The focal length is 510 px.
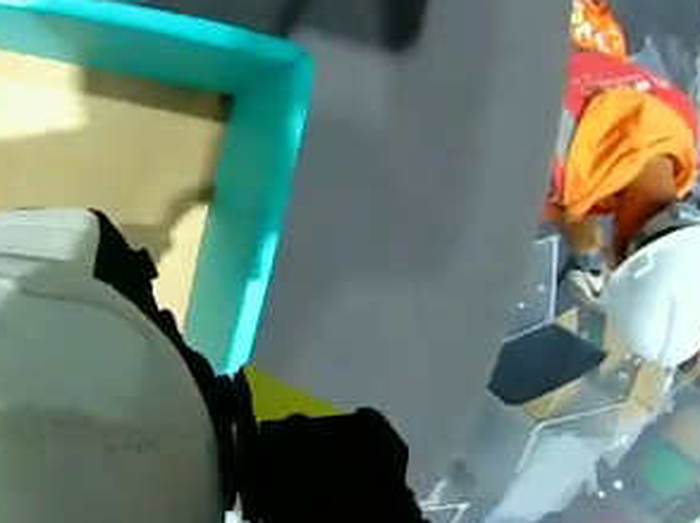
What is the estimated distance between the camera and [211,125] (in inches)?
11.89

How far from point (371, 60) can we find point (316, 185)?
96 mm

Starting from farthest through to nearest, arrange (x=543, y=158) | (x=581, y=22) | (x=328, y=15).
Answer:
1. (x=581, y=22)
2. (x=543, y=158)
3. (x=328, y=15)

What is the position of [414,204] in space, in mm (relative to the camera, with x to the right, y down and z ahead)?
(49, -42, 380)

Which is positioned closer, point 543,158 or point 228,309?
point 228,309

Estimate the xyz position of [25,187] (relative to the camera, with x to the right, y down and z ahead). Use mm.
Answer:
(-202, -42, 268)

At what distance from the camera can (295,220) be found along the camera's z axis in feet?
1.142

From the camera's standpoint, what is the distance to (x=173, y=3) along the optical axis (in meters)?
0.276

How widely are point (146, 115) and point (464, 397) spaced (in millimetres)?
368

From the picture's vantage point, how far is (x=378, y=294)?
0.391m

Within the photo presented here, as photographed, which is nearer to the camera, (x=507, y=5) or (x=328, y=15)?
(x=328, y=15)

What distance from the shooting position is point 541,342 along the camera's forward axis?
1556 mm

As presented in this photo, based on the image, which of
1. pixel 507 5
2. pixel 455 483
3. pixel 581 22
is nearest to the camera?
pixel 507 5

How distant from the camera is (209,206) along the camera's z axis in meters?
0.317

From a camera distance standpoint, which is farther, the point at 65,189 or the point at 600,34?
the point at 600,34

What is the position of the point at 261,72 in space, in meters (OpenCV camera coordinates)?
(-0.037, -0.083, 0.209)

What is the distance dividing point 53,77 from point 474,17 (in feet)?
1.021

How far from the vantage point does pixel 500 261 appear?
43.0 cm

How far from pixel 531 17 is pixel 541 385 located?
1.191 m

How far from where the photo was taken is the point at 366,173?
1.175 ft

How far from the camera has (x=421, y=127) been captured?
0.365 meters

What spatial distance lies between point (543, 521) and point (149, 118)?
181.4 cm

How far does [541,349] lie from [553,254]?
0.297 m
